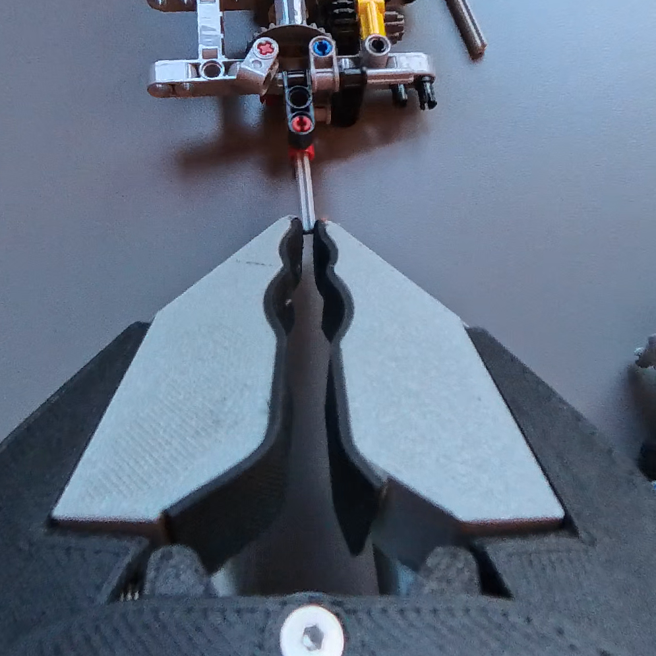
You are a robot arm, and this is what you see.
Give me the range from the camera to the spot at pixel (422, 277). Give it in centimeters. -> It's about 15.5 centimeters away.
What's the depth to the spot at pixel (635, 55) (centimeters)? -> Roughly 16.0 centimeters from the viewpoint.
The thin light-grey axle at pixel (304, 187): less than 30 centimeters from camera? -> Yes.
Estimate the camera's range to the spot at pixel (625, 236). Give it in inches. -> That's 6.0 inches.
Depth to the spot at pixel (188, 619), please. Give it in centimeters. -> The camera is 5.4 centimeters from the spot at pixel (188, 619).
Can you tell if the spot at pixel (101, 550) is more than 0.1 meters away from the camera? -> No.
